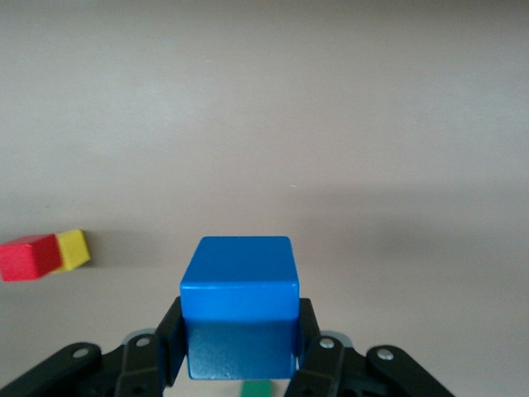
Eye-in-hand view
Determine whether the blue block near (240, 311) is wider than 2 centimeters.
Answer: yes
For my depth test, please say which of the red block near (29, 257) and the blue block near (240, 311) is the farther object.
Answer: the red block
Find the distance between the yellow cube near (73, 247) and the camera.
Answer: 18.6 inches
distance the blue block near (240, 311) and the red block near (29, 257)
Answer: 15.6 inches
